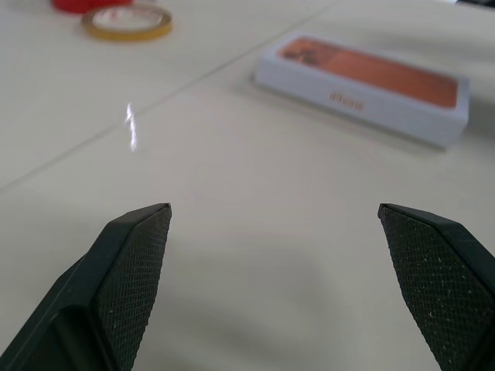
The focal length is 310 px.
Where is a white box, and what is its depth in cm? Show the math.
Pixel: (363, 100)
Opposite edges: (270, 49), (468, 117)
Size in the image = sqrt((468 - 270)**2 + (117 - 49)**2) = 209 px
Actual size ~ 17.8 cm
Distance = focal length * actual size / size in the image = 310 * 17.8 / 209 = 26.4 cm
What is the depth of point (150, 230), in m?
0.084
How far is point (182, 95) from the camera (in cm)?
27.3
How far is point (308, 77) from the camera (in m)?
0.268
